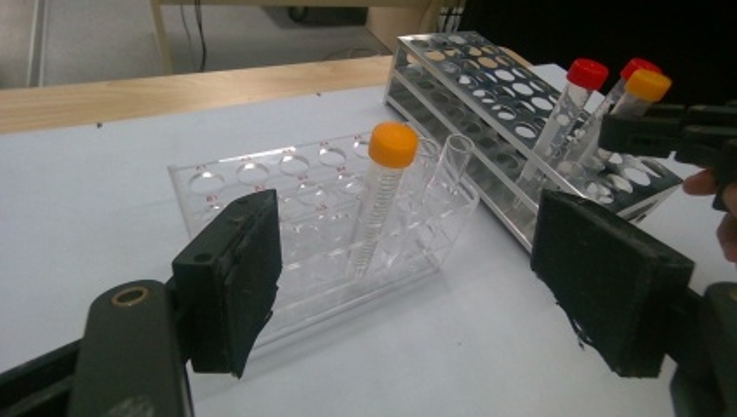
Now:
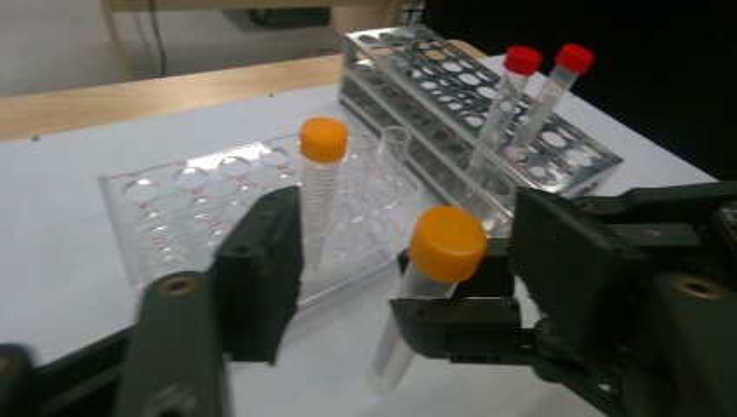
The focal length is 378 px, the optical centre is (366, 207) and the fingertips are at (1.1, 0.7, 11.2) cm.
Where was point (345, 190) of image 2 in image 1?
[400, 195]
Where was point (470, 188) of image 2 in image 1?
[518, 199]
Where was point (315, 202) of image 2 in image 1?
[377, 205]
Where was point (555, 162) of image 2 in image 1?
[611, 179]
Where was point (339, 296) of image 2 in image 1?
[384, 299]
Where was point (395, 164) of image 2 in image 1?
[453, 172]
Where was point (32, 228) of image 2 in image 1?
[96, 211]
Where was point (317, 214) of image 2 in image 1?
[376, 218]
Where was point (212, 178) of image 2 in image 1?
[273, 174]
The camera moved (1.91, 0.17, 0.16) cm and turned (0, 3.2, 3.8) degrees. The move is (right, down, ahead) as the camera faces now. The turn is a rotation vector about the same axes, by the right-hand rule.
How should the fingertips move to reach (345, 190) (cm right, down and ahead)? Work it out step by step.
In image 1: (400, 195)
Lens distortion: small
With the camera's turn undone = (400, 195) rotated by (0, -3.2, -3.8) degrees = (378, 194)
Shift in x = 378 − 345 = 33 px
Pixels from centre = 378 − 366 = 12 px
Depth = (focal length × move right − pixels from centre × move ahead) / shift = (378 × 1.91 − 12 × 0.16) / 33 = (721.98 − 1.92) / 33 = 720.06 / 33 = 21.8 cm
Right of the camera = (x − centre x) × depth / focal length = (345 − 366) × 21.8 / 378 = -1.2 cm
Down from the camera = (y − centre y) × depth / focal length = (190 − 207) × 21.8 / 378 = -1.0 cm
Offset = (right, down, depth) − fingertips = (-1.2, -1.0, 21.8) − (1.1, 0.7, 11.2) = (-2.3, -1.7, 10.6) cm
Would the fingertips close on that exact spot? no
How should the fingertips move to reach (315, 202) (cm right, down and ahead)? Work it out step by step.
In image 1: (377, 205)
Lens distortion: small
With the camera's turn undone = (377, 205) rotated by (0, -3.2, -3.8) degrees = (356, 205)
Shift in x = 356 − 315 = 41 px
Pixels from centre = 356 − 366 = -10 px
Depth = (focal length × move right − pixels from centre × move ahead) / shift = (378 × 1.91 − (-10) × 0.16) / 41 = (721.98 − (-1.6)) / 41 = 723.58 / 41 = 17.6 cm
Right of the camera = (x − centre x) × depth / focal length = (315 − 366) × 17.6 / 378 = -2.4 cm
Down from the camera = (y − centre y) × depth / focal length = (202 − 207) × 17.6 / 378 = -0.2 cm
Offset = (right, down, depth) − fingertips = (-2.4, -0.2, 17.6) − (1.1, 0.7, 11.2) = (-3.5, -0.9, 6.4) cm
Would the fingertips close on that exact spot? no
